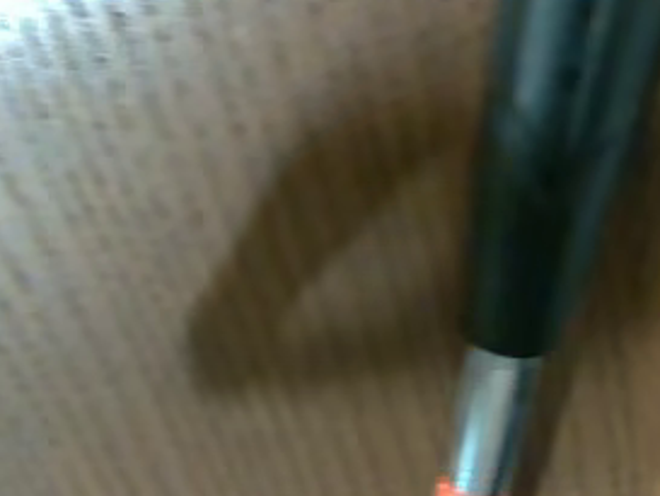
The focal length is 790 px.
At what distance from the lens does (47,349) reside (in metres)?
0.113

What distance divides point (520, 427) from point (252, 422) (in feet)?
0.131

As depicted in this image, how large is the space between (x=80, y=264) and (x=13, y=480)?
0.152ft

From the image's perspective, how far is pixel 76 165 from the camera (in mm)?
98

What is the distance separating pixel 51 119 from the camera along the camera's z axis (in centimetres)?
9.5

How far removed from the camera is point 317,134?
9.2cm

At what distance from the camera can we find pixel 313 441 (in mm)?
116

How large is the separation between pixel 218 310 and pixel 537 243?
44 millimetres

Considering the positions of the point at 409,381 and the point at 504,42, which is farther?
the point at 409,381

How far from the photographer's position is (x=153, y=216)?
0.100m

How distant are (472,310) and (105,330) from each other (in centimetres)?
5.1

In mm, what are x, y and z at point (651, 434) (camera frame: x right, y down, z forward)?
(46, 27, 109)

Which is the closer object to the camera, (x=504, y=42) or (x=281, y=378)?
(x=504, y=42)

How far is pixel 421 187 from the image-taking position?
0.094 meters

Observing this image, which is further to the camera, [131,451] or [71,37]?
[131,451]

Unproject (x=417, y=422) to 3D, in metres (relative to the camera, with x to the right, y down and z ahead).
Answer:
(0.013, 0.025, 0.112)

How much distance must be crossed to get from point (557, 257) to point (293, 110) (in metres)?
0.034

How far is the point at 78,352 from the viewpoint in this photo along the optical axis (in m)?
0.113

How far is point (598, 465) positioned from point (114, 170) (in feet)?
0.260

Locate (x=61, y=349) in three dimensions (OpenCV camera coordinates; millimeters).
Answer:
(-38, 15, 113)

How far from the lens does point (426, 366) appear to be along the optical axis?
0.107 meters
